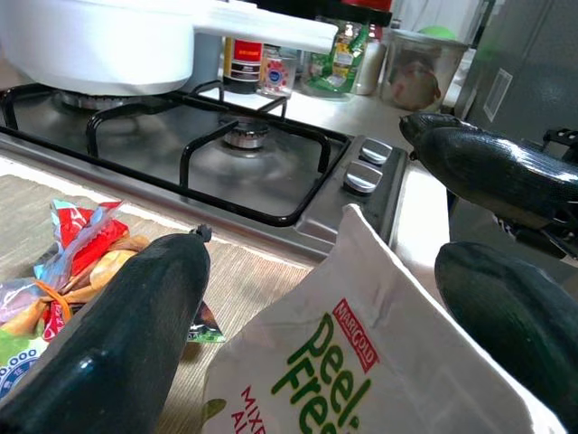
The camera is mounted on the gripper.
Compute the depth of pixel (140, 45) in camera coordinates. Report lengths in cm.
33.4 centimeters

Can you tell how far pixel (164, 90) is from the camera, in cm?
37.8 centimeters

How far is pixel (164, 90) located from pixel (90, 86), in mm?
71 millimeters

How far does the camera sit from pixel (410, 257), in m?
0.274 meters

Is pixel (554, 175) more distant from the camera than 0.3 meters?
no

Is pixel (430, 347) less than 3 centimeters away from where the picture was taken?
no

